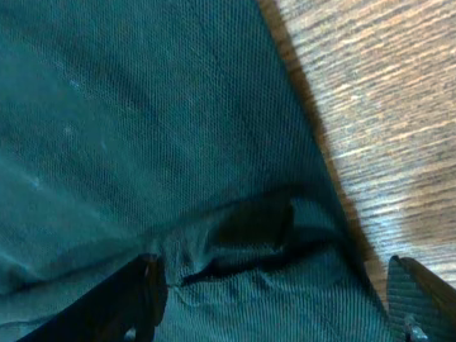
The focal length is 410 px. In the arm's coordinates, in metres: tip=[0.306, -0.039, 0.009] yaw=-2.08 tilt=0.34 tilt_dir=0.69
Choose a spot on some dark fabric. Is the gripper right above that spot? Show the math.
Dark fabric: at (93, 132)
Going straight down, the gripper lands at: (297, 232)
Error right in the picture ≈ -0.067 m
Error up in the picture ≈ 0.020 m
Picture right, in the arm's axes = (cos(yaw), sin(yaw)) = (cos(-2.08), sin(-2.08)) = (-0.487, -0.873)
Picture up, in the arm's axes = (-sin(yaw), cos(yaw)) = (0.873, -0.487)
Move = error right × picture right + error up × picture up = -0.067 × (-0.487, -0.873) + 0.020 × (0.873, -0.487) = (0.050, 0.049) m
New position = tip + move = (0.306, -0.039) + (0.050, 0.049) = (0.356, 0.010) m
Length of the move = √(0.050² + 0.049²) = 0.070 m
Lined up (within 0.02 m)? 0.070 ≥ 0.02, so no
